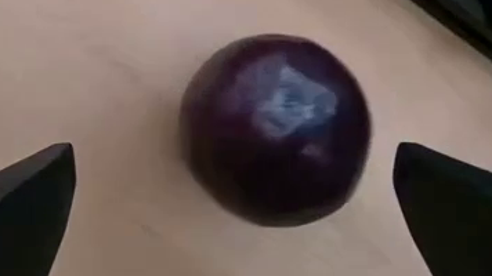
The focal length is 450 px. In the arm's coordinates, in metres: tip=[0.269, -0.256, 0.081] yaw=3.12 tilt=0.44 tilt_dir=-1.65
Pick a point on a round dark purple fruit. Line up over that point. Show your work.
Round dark purple fruit: pixel (275, 130)
Going straight down, the gripper lands at: (218, 164)
Error right in the image ≈ 0.017 m
Error up in the image ≈ 0.011 m
Image right, in the arm's axes = (cos(yaw), sin(yaw)) = (cos(3.12), sin(3.12)) = (-1.000, 0.022)
Image up, in the arm's axes = (-sin(yaw), cos(yaw)) = (-0.022, -1.000)
Move = error right × image right + error up × image up = 0.017 × (-1.000, 0.022) + 0.011 × (-0.022, -1.000) = (-0.017, -0.011) m
Goal = tip + move = (0.269, -0.256) + (-0.017, -0.011) = (0.252, -0.267) m
Distance to move = √((-0.017)² + (-0.011)²) = 0.02025 m
Lined up to begin with (within 0.02 m)? 0.02025 ≥ 0.02, so no
